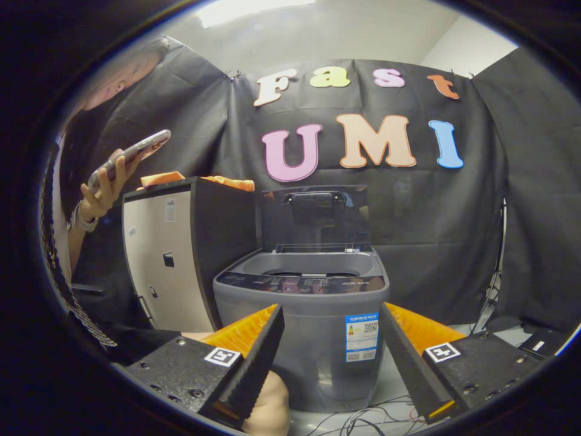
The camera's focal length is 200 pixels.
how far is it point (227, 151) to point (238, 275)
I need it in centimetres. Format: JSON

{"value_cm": 82.2}

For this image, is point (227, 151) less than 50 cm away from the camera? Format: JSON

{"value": false}

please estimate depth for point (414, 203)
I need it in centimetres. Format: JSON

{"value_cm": 72.3}

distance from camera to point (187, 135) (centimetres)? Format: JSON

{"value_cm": 82.3}

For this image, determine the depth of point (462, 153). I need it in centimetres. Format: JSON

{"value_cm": 62.5}

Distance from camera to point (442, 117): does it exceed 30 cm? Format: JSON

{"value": true}

